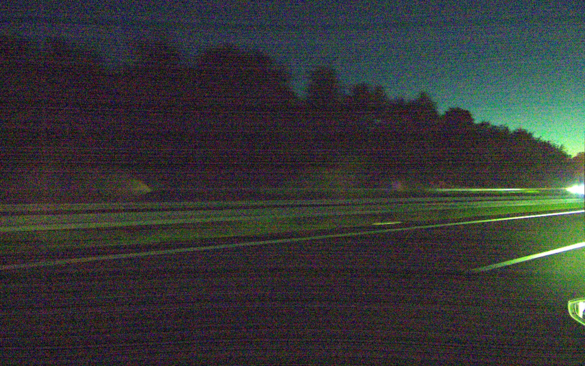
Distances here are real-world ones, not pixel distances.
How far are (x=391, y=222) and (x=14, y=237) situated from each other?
36.5 ft

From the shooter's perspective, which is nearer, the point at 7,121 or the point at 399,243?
the point at 399,243

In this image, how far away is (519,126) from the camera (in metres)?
77.1

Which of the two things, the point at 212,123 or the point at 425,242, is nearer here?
the point at 425,242

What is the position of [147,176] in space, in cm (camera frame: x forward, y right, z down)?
(2855, -1404, -77)

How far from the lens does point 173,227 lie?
27.0 feet

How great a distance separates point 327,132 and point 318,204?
30194mm

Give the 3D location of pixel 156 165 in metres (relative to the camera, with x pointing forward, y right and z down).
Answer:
(29.47, -13.54, -1.86)

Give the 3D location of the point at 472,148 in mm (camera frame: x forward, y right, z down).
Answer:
(63102, 37449, -7322)

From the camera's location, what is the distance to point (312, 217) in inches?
410

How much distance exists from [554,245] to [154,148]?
97.6ft

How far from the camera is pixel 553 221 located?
43.1 ft

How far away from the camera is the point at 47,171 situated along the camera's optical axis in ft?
80.3

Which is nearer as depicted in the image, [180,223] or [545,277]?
[545,277]

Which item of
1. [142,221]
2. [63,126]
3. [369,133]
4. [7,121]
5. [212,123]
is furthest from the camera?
[369,133]

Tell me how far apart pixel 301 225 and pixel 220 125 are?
24172 millimetres

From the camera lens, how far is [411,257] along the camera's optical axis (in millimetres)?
6293

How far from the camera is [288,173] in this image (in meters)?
37.5

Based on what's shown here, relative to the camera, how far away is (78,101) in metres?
30.2

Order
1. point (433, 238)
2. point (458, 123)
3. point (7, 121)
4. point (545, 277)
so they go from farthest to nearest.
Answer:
point (458, 123) > point (7, 121) > point (433, 238) > point (545, 277)

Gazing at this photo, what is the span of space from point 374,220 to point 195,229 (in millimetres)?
6719

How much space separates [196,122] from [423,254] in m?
29.5

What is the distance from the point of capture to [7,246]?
625 centimetres
